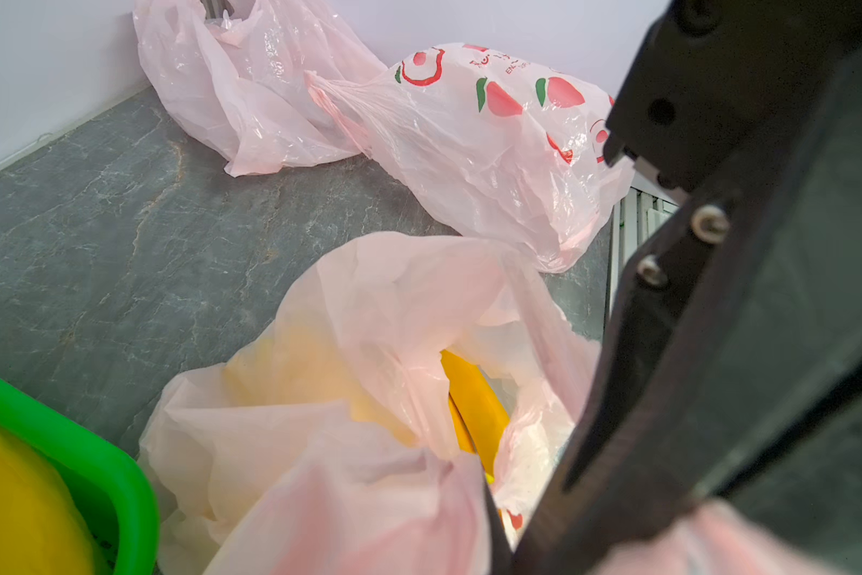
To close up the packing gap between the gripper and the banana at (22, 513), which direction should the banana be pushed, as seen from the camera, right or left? right
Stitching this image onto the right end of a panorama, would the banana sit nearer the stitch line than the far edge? yes
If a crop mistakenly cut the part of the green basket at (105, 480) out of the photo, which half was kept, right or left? right
